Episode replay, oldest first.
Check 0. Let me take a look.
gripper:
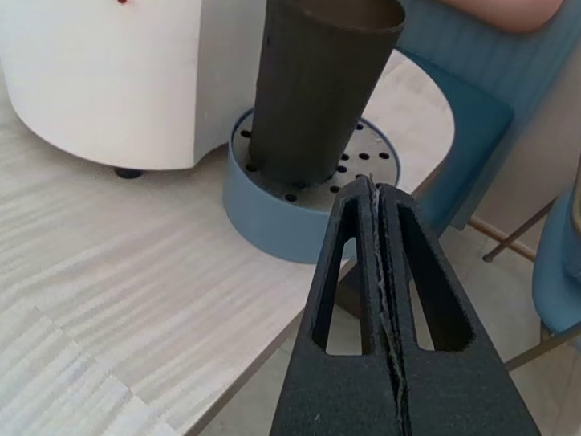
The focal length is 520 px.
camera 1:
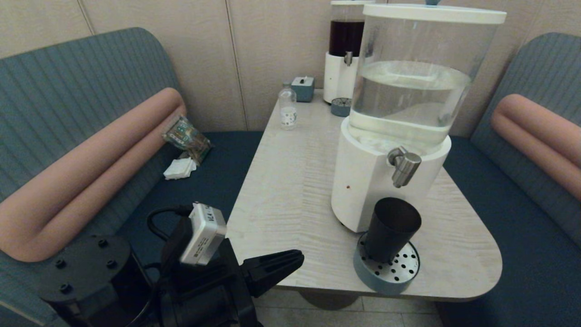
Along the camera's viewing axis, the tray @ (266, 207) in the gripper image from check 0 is 34 centimeters out.
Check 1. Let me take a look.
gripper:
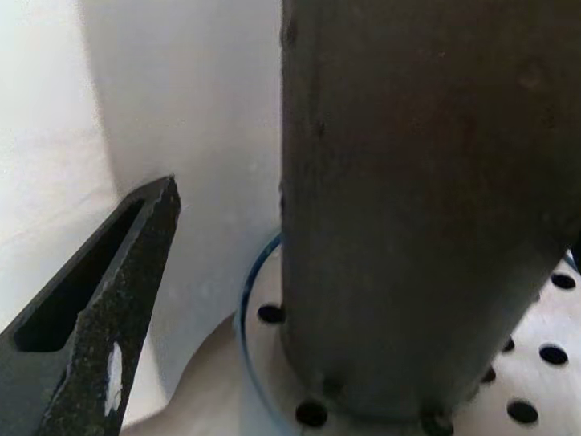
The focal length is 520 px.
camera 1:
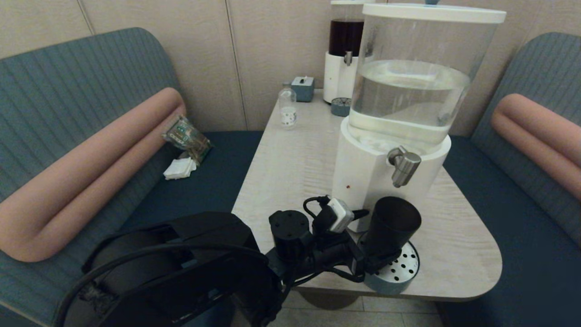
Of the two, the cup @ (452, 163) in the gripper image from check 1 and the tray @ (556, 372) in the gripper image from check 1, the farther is the tray.
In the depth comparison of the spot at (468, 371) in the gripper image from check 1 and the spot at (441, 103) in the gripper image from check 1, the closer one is the spot at (441, 103) in the gripper image from check 1.
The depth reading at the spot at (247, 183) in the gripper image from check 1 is 18 centimeters.
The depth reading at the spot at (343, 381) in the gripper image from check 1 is 14 centimeters.
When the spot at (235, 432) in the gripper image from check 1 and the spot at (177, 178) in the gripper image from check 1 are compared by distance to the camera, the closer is the spot at (177, 178) in the gripper image from check 1.
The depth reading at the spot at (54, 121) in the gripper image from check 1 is 11 centimeters.
